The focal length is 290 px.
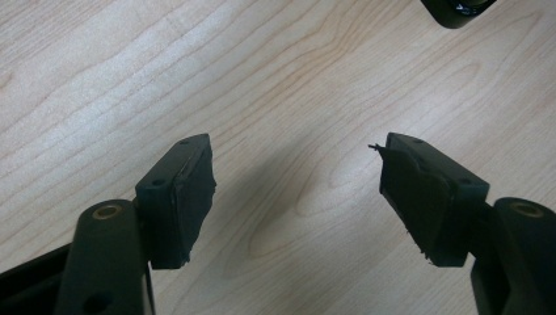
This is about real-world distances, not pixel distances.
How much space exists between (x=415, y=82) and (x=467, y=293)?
11.4 centimetres

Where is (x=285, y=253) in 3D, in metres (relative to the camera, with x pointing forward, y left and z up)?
(0.136, -0.003, -0.046)

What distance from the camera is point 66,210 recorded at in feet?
0.408

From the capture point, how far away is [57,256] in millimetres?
64

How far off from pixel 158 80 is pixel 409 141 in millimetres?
109

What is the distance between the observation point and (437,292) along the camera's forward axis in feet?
0.480

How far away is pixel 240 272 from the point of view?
13.4 centimetres

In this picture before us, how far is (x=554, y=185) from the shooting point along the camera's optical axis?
156mm

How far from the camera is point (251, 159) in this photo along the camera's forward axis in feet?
0.443

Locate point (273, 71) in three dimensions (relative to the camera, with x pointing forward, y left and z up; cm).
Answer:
(13.7, 0.2, 4.2)

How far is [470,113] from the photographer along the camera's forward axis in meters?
0.150

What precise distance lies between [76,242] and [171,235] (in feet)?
0.067

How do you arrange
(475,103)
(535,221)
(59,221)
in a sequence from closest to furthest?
(535,221)
(59,221)
(475,103)

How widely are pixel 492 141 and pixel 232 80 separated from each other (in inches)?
5.54

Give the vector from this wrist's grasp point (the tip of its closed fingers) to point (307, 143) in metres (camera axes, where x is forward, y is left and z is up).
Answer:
(0.027, -0.004, 0.009)

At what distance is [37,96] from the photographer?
0.405 feet

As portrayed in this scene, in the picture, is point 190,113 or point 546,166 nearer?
point 190,113

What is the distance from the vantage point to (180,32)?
0.132m

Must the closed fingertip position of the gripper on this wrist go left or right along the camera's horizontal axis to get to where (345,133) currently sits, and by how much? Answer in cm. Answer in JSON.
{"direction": "right", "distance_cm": 2.4}

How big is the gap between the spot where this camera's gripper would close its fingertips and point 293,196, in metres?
0.031

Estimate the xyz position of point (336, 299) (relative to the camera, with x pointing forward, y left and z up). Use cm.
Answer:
(13.9, -2.9, -7.0)

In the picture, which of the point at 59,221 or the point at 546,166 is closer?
the point at 59,221

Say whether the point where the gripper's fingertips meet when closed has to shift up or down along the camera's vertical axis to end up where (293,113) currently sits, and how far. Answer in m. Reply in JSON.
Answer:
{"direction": "up", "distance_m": 0.023}

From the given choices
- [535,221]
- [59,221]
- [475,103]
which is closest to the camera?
[535,221]

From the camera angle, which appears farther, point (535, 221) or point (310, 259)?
point (310, 259)

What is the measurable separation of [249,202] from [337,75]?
76 mm

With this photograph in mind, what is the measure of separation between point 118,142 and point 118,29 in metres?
0.051
